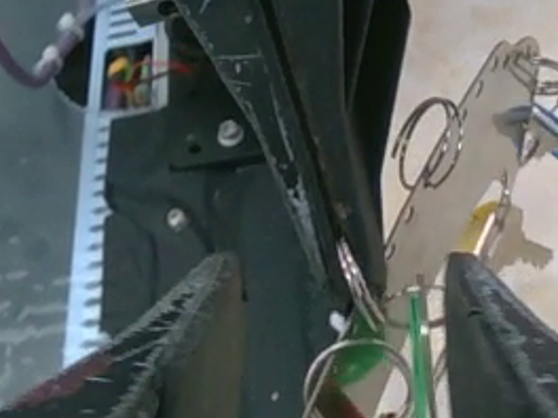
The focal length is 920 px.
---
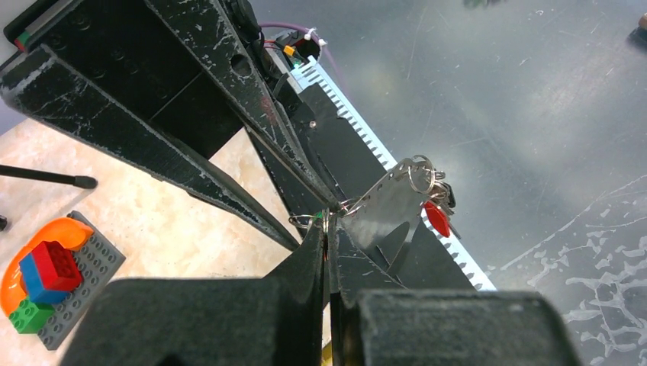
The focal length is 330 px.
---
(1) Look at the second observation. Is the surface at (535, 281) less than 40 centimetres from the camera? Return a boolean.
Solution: True
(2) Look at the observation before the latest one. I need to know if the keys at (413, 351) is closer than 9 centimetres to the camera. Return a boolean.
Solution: False
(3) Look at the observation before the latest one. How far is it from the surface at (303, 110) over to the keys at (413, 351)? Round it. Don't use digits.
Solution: Six centimetres.
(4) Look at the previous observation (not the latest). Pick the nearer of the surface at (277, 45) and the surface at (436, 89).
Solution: The surface at (277, 45).
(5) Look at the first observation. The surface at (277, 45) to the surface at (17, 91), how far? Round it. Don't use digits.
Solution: Thirty-nine centimetres.
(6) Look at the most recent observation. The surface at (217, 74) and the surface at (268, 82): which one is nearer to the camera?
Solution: The surface at (217, 74).
